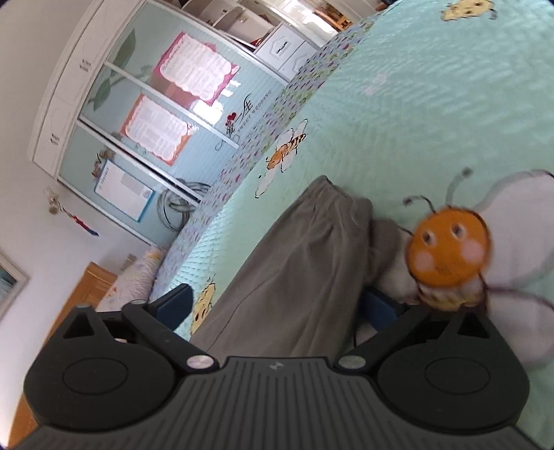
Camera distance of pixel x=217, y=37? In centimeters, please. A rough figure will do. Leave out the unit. 169
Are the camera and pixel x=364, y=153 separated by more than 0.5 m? No
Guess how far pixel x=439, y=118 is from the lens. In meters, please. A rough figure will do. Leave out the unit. 0.16
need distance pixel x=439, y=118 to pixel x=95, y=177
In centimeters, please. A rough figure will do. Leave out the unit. 290
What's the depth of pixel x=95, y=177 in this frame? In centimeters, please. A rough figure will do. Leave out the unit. 217
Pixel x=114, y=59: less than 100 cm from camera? No
